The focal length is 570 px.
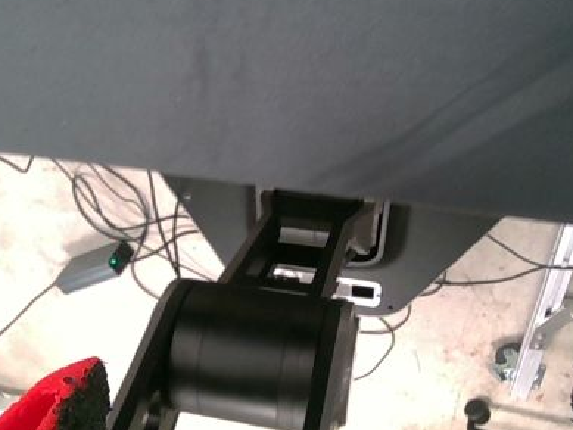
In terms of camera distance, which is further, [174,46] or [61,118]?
[61,118]

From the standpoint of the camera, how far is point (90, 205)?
1.41m

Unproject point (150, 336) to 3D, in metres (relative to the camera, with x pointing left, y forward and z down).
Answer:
(0.117, 0.484, 0.105)

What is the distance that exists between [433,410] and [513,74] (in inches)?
63.20

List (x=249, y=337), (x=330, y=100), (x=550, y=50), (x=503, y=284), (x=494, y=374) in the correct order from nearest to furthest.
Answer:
(x=550, y=50) → (x=330, y=100) → (x=249, y=337) → (x=503, y=284) → (x=494, y=374)

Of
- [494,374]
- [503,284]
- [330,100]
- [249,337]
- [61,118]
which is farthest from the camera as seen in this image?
[494,374]

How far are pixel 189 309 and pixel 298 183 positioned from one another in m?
0.33

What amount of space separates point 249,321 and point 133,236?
102.0 centimetres

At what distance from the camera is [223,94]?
18.7 cm

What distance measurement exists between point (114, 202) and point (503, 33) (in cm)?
133.1

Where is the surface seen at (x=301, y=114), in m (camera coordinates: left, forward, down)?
(-0.005, 0.185, -0.032)

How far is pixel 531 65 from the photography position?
6.36 inches

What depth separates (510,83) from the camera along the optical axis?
0.17 metres

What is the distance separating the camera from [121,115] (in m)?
0.20

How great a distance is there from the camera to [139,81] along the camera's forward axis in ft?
0.62

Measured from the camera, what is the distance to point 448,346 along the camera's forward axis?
1455 mm

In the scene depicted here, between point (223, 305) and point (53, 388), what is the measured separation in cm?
42.6

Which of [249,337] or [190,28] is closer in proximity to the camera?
[190,28]

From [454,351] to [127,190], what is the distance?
0.92 m

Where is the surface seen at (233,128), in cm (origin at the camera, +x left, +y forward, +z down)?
(1.8, 19.3, -2.9)

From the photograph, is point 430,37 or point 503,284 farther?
point 503,284

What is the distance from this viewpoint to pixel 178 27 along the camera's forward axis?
17.6 cm

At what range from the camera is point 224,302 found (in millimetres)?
507
